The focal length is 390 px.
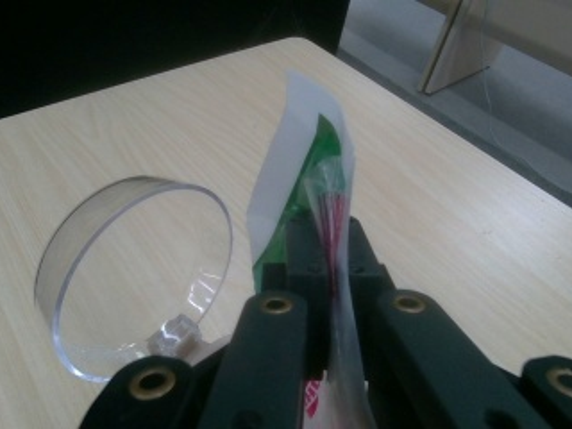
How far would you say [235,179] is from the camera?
386 mm

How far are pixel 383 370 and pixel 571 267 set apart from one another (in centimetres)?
38.6

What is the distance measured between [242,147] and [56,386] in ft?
0.887

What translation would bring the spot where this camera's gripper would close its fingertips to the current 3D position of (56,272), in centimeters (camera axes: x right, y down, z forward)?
(-7.6, 1.1, 0.2)

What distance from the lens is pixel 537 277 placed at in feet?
1.145

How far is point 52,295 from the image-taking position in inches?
4.50

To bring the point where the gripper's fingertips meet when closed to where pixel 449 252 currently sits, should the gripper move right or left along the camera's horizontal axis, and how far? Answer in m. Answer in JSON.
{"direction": "right", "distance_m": 0.142}

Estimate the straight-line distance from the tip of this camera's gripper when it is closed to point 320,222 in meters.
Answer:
0.015

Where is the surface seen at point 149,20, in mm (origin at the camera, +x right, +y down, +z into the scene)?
(-267, -379, 752)

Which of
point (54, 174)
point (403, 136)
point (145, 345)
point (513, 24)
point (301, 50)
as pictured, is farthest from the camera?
point (513, 24)

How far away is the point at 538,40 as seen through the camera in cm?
135.2

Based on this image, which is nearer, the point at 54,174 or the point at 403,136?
the point at 54,174

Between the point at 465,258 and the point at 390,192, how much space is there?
9.6cm

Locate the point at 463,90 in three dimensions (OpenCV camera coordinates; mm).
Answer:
(821, -574, 1796)

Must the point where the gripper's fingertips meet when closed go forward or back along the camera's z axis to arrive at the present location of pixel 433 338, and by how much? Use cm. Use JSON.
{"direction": "back", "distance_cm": 5.2}

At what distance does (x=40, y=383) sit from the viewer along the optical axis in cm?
24.8

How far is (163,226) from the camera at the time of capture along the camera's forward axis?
0.340 metres

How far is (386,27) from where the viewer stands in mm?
2139

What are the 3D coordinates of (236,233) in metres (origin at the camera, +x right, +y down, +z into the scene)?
(-0.044, 0.017, 0.345)

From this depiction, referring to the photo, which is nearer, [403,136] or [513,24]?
[403,136]

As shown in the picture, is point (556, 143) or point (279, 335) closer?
point (279, 335)

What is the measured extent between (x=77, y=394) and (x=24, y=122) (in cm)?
30.1

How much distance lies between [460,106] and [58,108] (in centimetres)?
167.4

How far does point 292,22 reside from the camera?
110.3 cm

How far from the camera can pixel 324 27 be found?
4.078 feet

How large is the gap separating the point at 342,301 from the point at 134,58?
83.2 cm

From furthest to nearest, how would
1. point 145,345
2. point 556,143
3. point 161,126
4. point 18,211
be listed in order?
1. point 556,143
2. point 161,126
3. point 18,211
4. point 145,345
